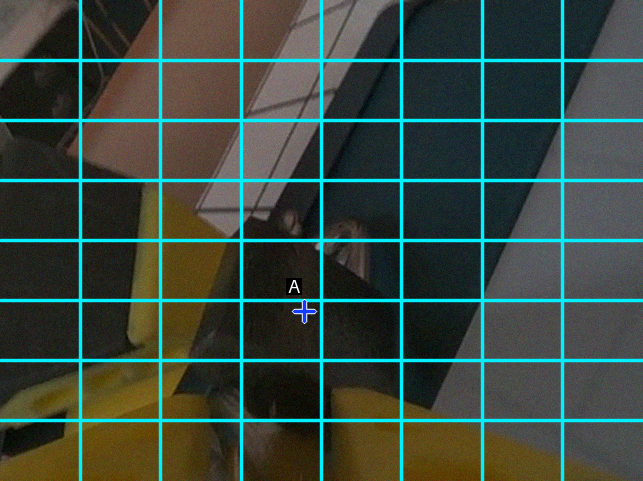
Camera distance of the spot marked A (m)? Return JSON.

{"result_m": 0.101}

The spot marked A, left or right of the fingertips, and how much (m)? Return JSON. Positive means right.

{"right_m": 0.006}

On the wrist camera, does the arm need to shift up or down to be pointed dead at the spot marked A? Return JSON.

{"result": "up"}

